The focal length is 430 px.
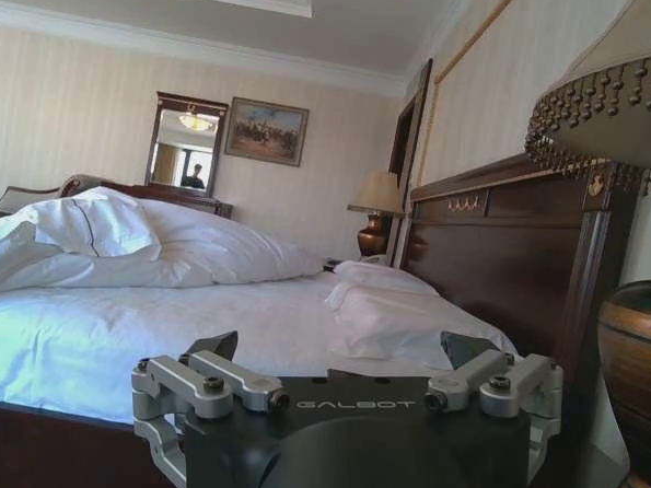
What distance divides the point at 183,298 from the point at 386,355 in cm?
65.7

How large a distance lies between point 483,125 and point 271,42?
2.944 meters

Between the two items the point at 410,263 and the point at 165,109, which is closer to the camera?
the point at 410,263

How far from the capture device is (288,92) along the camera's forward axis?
14.709 feet

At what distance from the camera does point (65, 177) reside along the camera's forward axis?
4486 millimetres

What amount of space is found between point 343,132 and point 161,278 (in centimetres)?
346.6

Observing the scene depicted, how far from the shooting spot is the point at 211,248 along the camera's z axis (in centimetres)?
159.1

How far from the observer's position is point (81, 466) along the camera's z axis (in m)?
0.908

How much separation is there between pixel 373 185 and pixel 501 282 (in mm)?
1910

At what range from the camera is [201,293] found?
1424 millimetres

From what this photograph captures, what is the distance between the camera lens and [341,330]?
1124 millimetres

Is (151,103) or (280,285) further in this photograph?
(151,103)

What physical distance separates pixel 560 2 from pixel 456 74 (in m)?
1.149

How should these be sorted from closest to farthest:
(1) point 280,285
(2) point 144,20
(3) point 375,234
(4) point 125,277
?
(4) point 125,277 < (1) point 280,285 < (3) point 375,234 < (2) point 144,20

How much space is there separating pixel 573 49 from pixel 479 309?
2.798 feet

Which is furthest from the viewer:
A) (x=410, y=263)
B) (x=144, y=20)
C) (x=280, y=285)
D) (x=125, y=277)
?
(x=144, y=20)

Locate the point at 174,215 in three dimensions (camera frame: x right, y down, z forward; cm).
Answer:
(-56.1, -10.8, 158.4)

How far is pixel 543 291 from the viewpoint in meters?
1.110

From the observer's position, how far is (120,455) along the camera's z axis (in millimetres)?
908

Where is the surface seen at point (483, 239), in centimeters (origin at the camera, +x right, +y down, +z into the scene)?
(57.4, -1.8, 157.1)

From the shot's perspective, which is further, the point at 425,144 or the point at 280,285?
the point at 425,144

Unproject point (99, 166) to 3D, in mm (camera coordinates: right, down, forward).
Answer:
(-2402, -820, 4488)

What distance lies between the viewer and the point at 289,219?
455.8 cm
